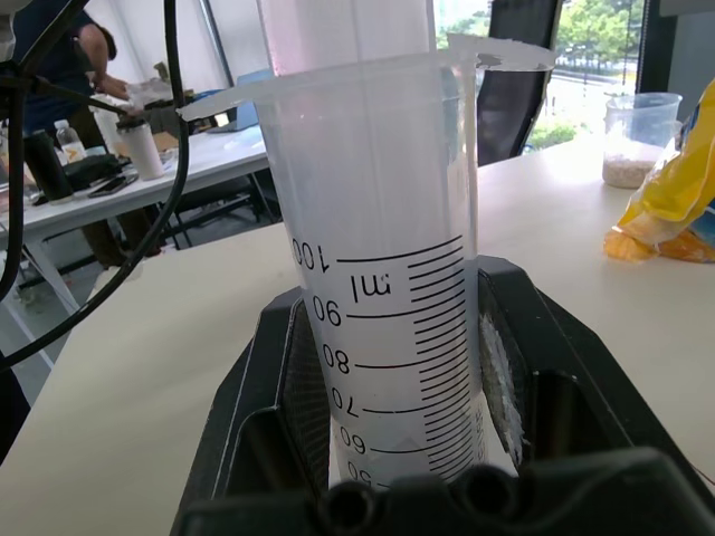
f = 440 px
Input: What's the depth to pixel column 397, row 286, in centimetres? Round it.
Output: 7
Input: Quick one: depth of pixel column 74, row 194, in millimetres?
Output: 1114
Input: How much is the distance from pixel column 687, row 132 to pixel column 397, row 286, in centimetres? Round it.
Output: 35
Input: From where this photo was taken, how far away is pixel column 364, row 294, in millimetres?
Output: 71
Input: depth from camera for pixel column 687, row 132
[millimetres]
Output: 313
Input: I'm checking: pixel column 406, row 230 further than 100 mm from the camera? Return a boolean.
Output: false
